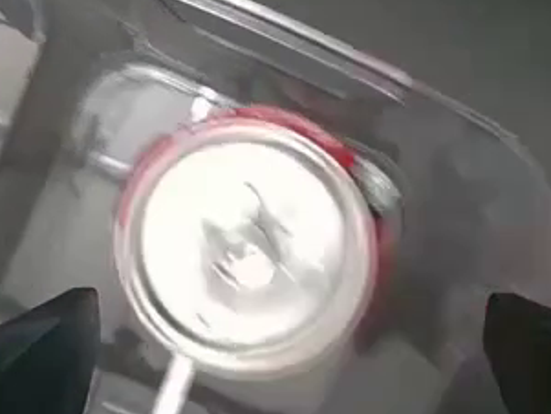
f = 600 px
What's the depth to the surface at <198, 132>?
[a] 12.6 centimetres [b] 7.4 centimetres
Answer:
[a] 12.6 centimetres
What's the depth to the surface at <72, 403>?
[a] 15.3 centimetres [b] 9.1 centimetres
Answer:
[b] 9.1 centimetres
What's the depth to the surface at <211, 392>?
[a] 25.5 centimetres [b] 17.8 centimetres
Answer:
[a] 25.5 centimetres
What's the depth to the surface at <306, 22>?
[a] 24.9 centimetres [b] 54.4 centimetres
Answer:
[a] 24.9 centimetres
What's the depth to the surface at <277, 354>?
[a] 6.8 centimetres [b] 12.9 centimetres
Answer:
[b] 12.9 centimetres
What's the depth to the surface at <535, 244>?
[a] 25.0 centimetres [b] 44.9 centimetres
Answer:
[a] 25.0 centimetres
